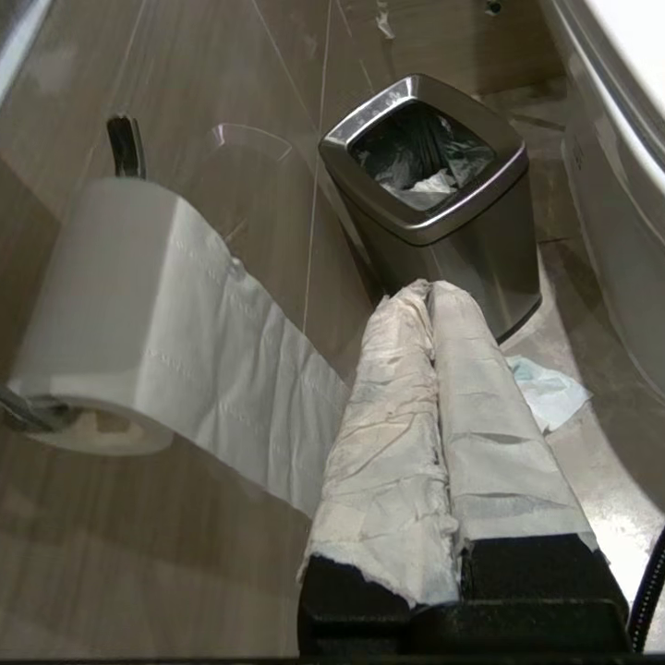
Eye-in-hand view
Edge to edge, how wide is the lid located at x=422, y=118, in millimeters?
It's about 190 millimeters across.

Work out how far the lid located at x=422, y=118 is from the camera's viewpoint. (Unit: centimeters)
Close to 76.9 centimeters.

